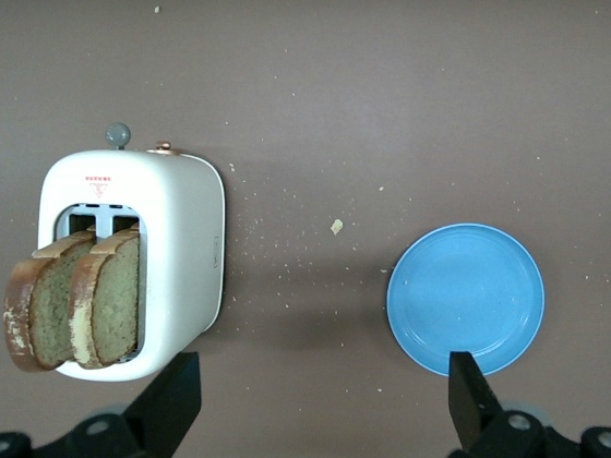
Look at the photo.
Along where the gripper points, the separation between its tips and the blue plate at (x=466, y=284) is 37.5 cm.
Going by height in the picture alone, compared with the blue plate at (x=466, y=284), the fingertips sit lower.
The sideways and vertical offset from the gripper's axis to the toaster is 16.8 cm to the left and 5.4 cm up.
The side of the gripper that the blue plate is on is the right.
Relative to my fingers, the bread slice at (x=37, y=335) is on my left.
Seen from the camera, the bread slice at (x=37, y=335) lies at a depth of 33.1 cm.
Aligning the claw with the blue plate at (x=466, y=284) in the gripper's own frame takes 15.6 cm to the right and 7.8 cm down.
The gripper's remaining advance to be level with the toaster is 23.1 cm.
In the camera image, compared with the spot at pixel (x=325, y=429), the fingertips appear higher.
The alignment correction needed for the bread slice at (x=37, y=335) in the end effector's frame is 23.9 cm to the left and 5.8 cm down.
